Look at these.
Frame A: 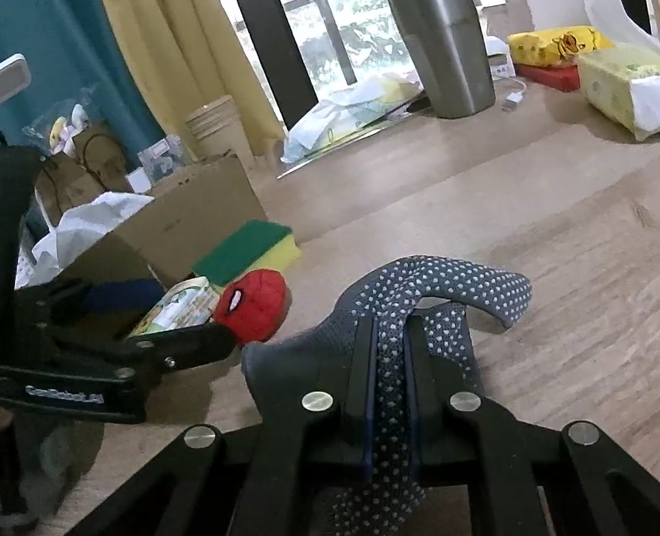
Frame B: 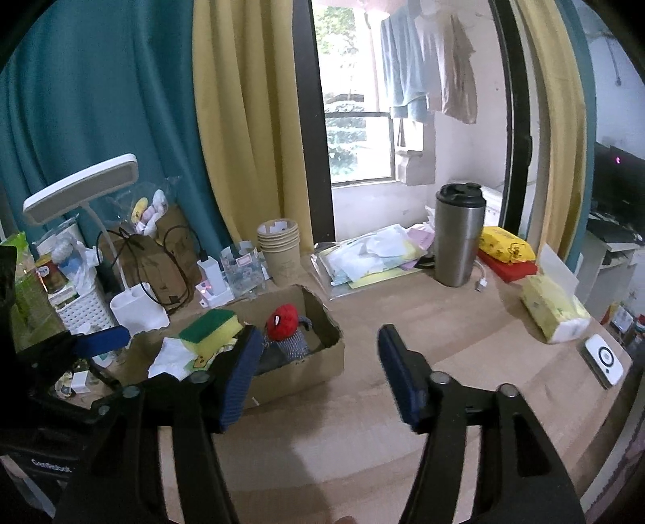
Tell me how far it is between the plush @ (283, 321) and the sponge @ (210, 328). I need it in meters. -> 0.085
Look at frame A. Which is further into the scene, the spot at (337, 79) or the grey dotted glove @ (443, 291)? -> spot at (337, 79)
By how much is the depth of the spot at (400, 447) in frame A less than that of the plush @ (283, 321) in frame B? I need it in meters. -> 0.180
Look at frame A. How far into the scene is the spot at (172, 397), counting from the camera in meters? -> 0.200
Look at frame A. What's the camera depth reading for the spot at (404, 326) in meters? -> 0.118
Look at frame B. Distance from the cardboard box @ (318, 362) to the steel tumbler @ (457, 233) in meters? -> 0.283
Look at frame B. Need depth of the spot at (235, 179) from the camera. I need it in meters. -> 0.439
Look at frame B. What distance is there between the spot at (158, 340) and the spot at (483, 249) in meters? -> 0.608
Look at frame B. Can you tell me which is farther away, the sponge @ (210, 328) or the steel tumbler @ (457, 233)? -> steel tumbler
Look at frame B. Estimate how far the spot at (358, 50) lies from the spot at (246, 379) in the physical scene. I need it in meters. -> 2.072
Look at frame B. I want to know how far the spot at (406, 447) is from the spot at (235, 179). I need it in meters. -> 0.495
